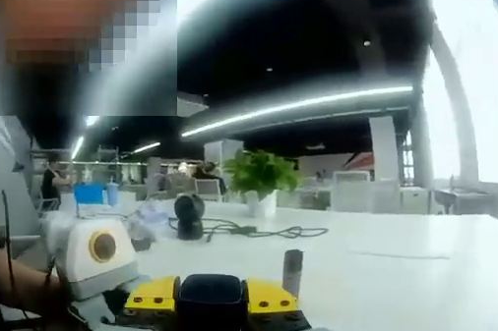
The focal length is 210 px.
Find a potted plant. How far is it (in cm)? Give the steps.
Position in the image: (259, 173)
Endpoints: (243, 193), (285, 159)
Apparent size = √((285 − 243)² + (193 − 159)²) = 54 px
True size ≈ 23.7 cm
Depth = focal length × true size / apparent size = 210 × 23.7 / 54 = 92.2 cm
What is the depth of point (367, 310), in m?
0.189
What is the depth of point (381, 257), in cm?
33.8
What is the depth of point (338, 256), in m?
0.397
